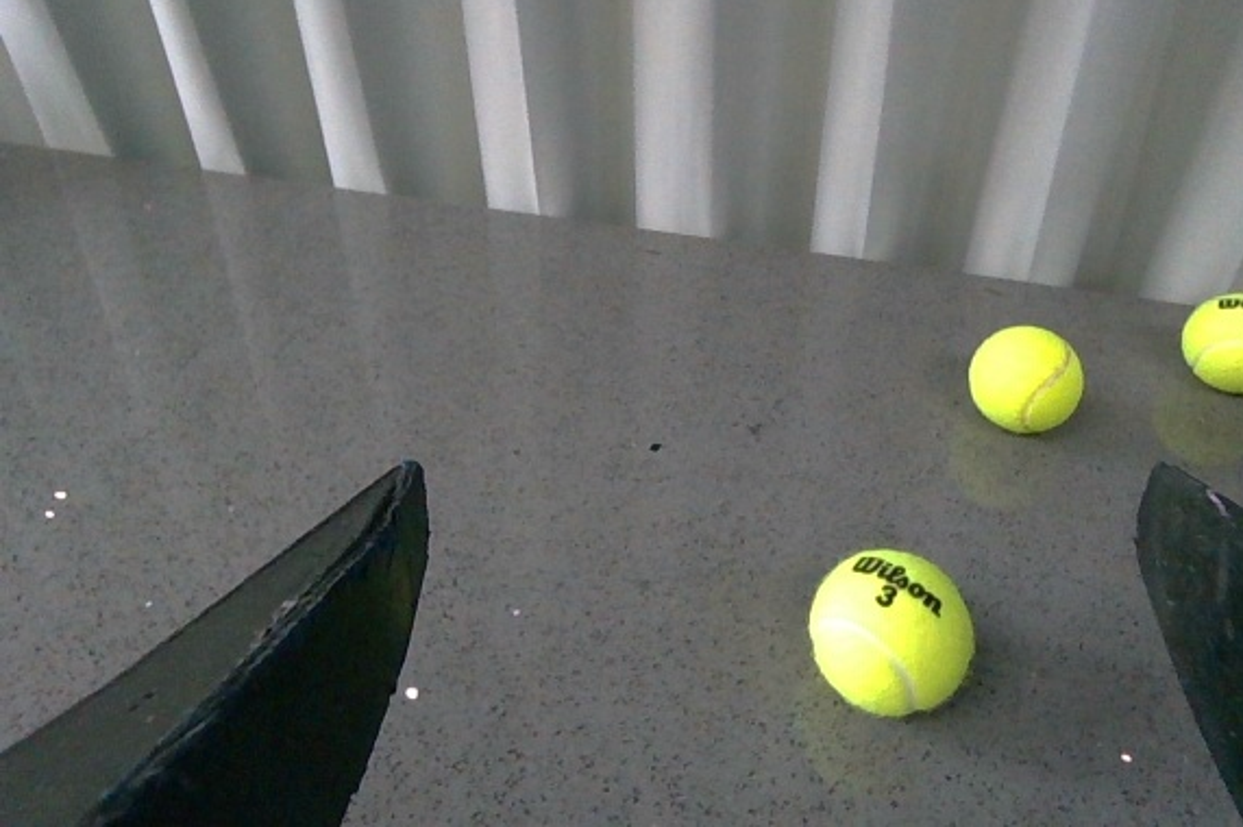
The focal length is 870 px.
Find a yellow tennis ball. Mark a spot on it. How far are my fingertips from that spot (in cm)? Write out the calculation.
Where the fingertips would meet: pixel (771, 500), depth ~ 10.2 cm
Yellow tennis ball: pixel (1241, 342), depth ~ 57.9 cm
Forward = object depth - fingertip depth = 57.9 - 10.2 = 47.7 cm
Right of the fingertips ~ 35.8 cm
Down from the fingertips ~ -0.4 cm
Distance = sqrt(forward**2 + right**2 + down**2) = sqrt(47.7**2 + 35.8**2 + (-0.4)**2) = 59.6 cm
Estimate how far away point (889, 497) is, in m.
0.49
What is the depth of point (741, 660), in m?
0.40
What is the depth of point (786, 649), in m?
0.40
